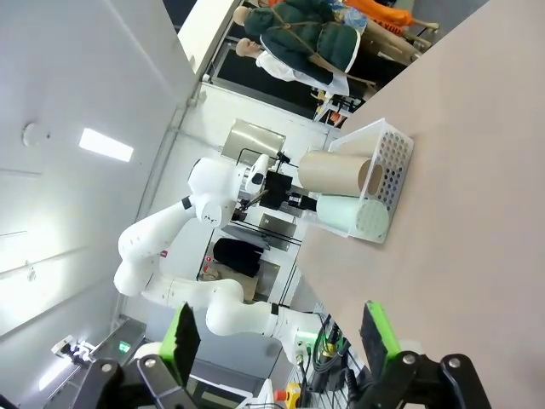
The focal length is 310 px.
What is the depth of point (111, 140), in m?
2.588
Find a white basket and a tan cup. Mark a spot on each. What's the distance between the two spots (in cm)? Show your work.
White basket: pixel (379, 142), depth ≈ 47.4 cm
Tan cup: pixel (329, 174), depth ≈ 52.7 cm
Difference in the image plane ≈ 8.7 cm
Depth difference = 52.7 − 47.4 = 5.3 cm
Distance = √(difference in the image plane² + depth difference²) = √(8.7² + 5.3²) = 10.2 cm
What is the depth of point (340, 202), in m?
0.552
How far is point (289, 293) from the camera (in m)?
4.278
